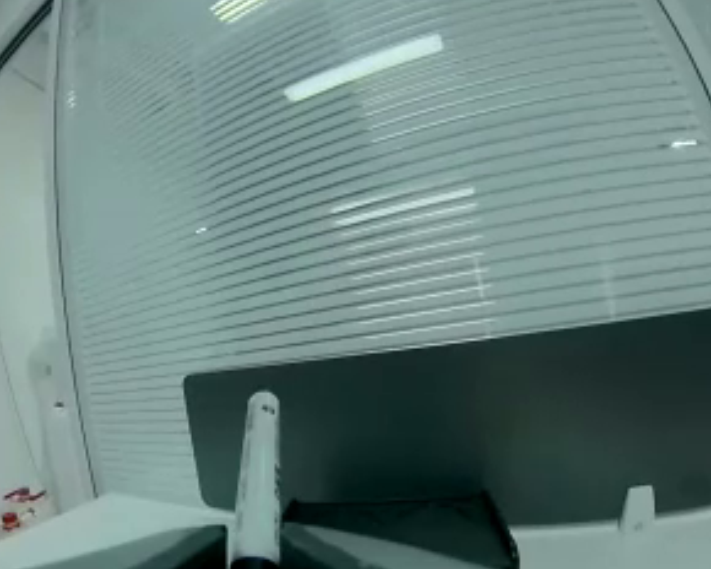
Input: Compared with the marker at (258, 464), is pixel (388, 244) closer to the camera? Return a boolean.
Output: False
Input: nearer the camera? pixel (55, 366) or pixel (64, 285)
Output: Pixel (64, 285).
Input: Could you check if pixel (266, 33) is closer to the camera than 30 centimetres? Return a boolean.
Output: False
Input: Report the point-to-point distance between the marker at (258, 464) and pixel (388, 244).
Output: ~42.4 centimetres.
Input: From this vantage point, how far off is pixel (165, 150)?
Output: ~64.6 centimetres.
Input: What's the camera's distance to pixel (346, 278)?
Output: ~53.1 centimetres.
